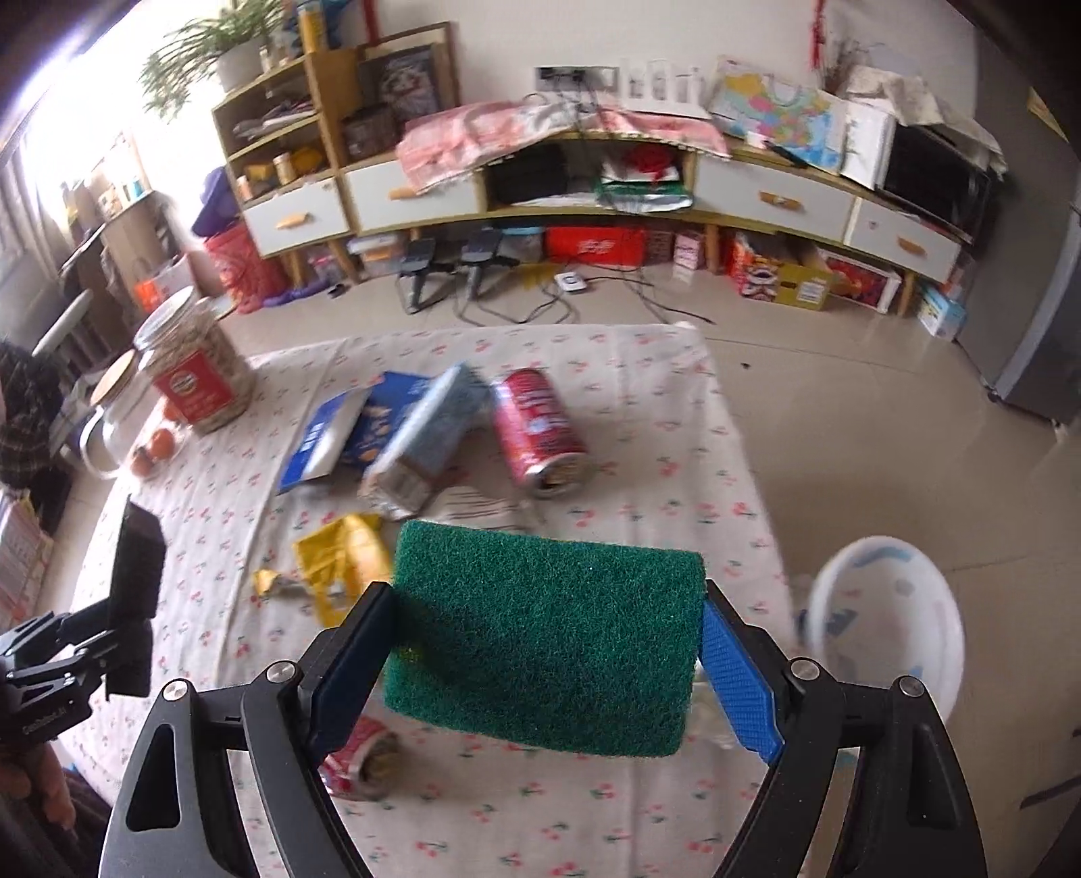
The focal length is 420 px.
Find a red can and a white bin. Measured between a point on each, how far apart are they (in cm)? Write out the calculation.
Red can: pixel (540, 433), depth: about 26.1 cm
White bin: pixel (884, 634), depth: about 29.7 cm
Gap in the image plane: about 39.9 cm
Depth gap = 29.7 - 26.1 = 3.6 cm
Distance = sqrt(gap in the image plane^2 + depth gap^2) = sqrt(39.9^2 + 3.6^2) = 40.1 cm
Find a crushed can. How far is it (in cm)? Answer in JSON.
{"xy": [358, 756], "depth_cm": 16.0}
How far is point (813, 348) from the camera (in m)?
0.85
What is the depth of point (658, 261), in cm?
107.9
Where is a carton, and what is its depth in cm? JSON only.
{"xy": [426, 446], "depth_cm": 26.7}
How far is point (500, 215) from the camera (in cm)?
94.2
